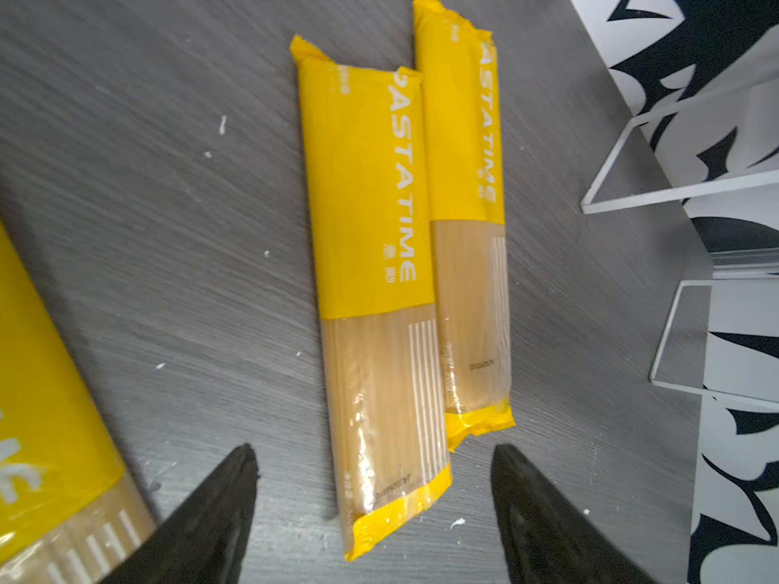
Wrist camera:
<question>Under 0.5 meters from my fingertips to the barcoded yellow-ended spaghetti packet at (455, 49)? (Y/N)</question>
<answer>Y</answer>
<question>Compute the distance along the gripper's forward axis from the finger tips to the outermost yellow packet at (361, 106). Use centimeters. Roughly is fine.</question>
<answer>about 16 centimeters</answer>
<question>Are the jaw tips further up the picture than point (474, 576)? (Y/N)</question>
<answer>Y</answer>
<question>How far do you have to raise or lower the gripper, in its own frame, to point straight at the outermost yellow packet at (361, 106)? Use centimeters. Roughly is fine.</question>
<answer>up by 9 centimeters</answer>
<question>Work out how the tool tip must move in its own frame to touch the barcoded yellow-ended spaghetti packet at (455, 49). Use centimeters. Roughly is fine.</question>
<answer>right by 7 centimeters / up by 12 centimeters / forward by 22 centimeters</answer>
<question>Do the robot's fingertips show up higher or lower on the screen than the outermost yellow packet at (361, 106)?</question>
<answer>lower</answer>
